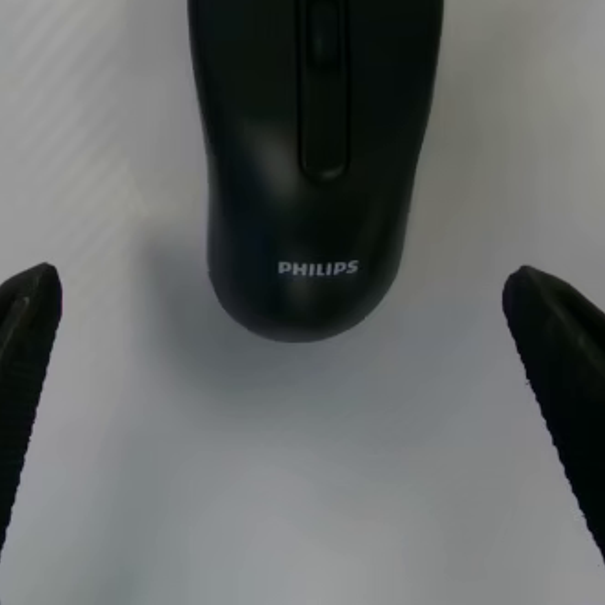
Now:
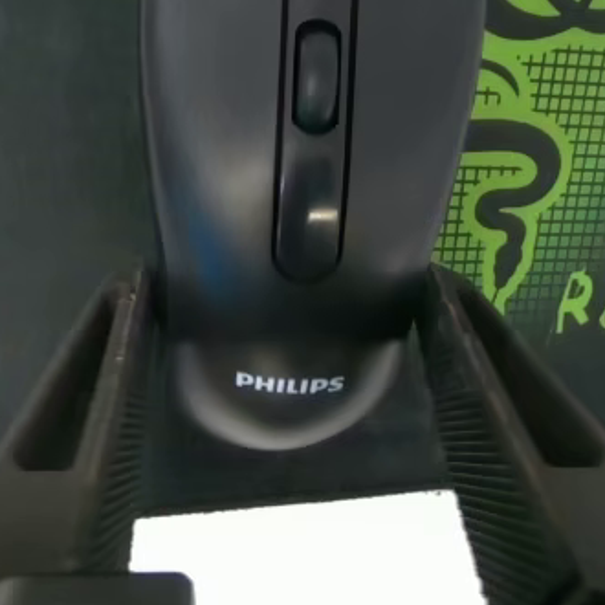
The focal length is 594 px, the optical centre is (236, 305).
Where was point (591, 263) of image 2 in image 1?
out of view
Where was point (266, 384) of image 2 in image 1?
moved
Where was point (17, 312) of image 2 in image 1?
out of view
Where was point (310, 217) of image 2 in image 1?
moved
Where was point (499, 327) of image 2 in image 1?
on the gripper
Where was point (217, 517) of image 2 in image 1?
out of view
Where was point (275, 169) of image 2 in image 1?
moved
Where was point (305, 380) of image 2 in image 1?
moved
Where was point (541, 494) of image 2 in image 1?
on the gripper
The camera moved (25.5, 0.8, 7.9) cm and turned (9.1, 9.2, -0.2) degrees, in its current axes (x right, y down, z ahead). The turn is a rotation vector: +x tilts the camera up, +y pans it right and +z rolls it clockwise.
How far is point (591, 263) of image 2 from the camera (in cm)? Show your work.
Match in image 1: out of view, so can't triangulate
Depth by eye ≈ 17.0 cm
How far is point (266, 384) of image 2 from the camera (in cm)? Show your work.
Match in image 1: it moved, so can't triangulate
Depth by eye ≈ 10.9 cm
